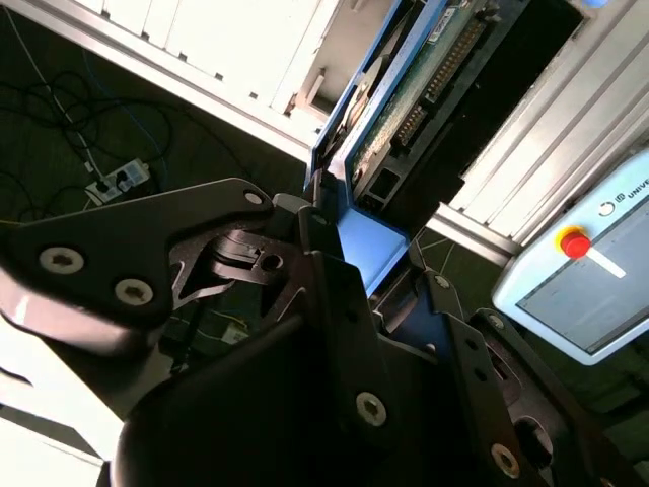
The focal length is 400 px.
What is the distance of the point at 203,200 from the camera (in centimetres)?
9.8

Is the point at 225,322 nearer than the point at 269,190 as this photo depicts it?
No

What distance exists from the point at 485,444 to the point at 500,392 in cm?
1.8

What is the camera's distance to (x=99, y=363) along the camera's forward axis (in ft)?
0.21

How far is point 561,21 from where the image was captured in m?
0.10

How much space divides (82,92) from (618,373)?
93.89 inches

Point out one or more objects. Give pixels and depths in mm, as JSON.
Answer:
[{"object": "disk", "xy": [416, 91], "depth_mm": 122}]

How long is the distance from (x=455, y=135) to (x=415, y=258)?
0.04m

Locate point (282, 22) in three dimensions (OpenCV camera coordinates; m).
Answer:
(-0.040, -0.213, 0.388)

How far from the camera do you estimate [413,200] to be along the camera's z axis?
0.410ft

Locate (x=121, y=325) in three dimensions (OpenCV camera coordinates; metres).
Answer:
(-0.032, 0.013, 0.064)

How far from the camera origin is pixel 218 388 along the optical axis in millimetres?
64

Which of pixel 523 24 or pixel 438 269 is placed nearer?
pixel 523 24

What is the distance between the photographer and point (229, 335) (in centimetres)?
167.4

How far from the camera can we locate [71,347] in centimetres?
6.5

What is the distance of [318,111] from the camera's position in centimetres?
39.1

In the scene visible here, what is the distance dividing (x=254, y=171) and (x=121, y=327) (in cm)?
131.2

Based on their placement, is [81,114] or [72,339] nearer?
[72,339]
